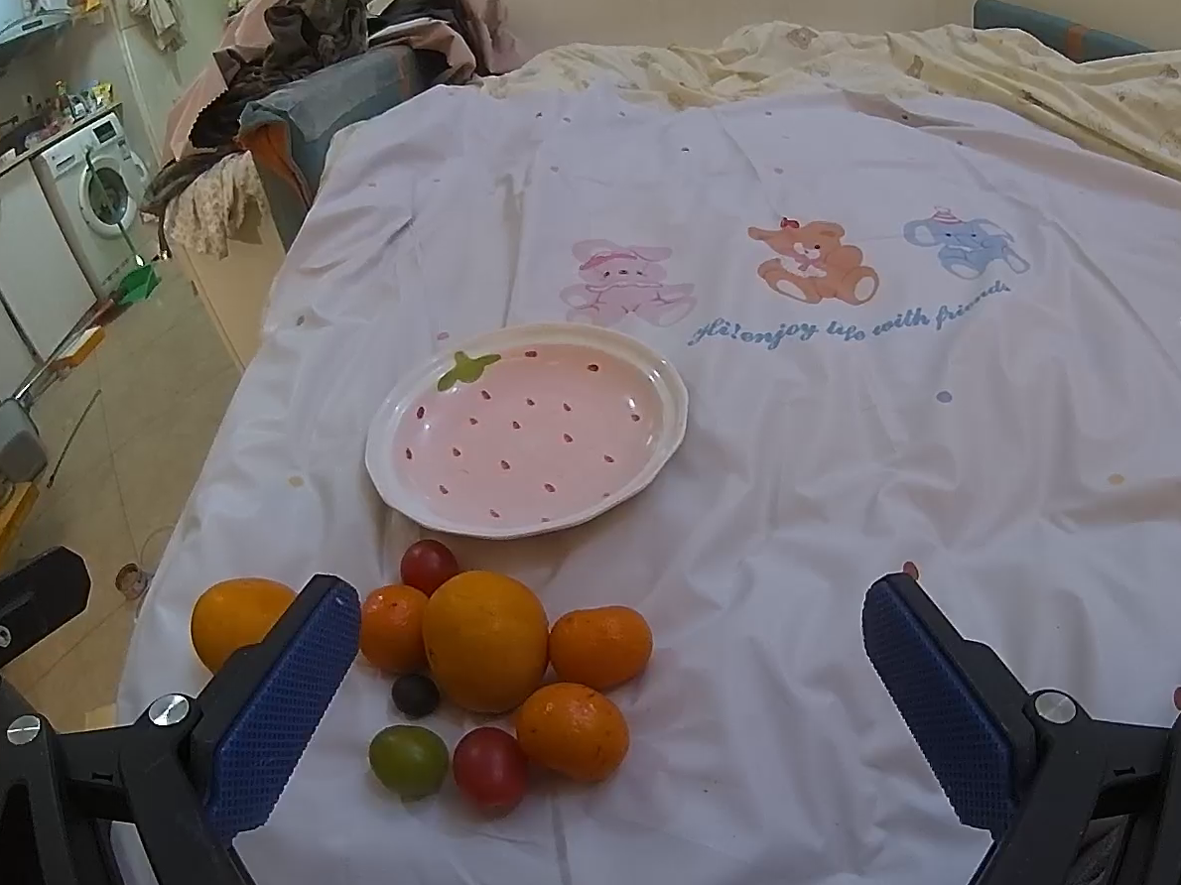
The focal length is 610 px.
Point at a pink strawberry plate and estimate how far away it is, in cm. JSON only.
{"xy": [534, 429], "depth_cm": 40.0}
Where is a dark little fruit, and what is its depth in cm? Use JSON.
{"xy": [418, 697], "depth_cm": 24.2}
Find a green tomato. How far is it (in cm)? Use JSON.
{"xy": [407, 755], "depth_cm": 20.6}
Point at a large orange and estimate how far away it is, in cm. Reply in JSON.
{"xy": [484, 625], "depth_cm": 23.7}
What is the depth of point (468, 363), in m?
0.43
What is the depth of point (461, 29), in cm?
124.8
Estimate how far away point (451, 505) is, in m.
0.34
